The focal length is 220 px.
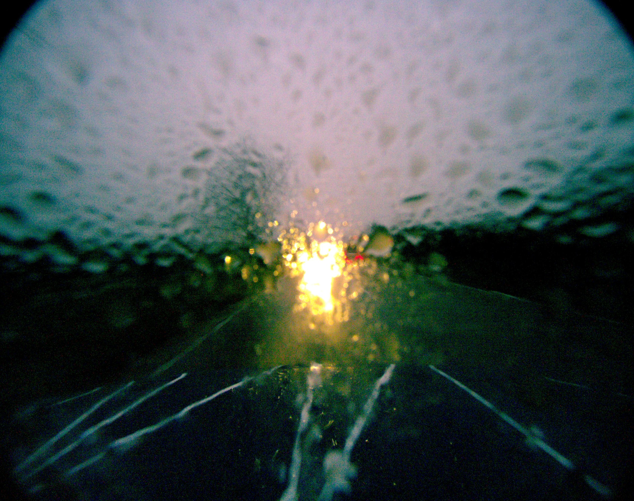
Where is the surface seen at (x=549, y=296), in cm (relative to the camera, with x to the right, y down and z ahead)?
(819, 155, 788)

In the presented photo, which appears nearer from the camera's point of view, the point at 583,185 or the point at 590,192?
the point at 590,192

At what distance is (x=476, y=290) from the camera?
27.3ft

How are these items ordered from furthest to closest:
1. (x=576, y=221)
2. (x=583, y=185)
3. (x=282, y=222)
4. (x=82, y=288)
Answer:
(x=282, y=222), (x=82, y=288), (x=583, y=185), (x=576, y=221)

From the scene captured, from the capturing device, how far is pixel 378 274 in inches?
582

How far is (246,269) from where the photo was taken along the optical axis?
19701 mm

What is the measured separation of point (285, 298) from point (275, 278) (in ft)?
21.5

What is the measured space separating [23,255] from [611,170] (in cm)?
3135

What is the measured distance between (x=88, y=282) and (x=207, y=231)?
13.8 metres

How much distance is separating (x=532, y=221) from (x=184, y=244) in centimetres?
1868

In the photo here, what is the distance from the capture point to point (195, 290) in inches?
476

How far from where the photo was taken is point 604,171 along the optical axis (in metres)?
9.19

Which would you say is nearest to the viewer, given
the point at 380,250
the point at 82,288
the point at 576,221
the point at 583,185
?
the point at 576,221

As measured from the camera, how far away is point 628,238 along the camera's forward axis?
25.1ft

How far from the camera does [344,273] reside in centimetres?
1608

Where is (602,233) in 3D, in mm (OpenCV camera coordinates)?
(10482, -697, 8209)

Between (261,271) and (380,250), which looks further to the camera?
(380,250)

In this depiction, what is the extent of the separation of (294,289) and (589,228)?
1111 centimetres

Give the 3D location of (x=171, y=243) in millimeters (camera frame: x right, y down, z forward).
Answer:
(-7879, -511, 11951)

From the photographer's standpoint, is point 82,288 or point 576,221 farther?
point 82,288

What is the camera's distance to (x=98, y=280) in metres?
22.1

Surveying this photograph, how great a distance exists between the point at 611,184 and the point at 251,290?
15261mm

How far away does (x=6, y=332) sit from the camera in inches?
255
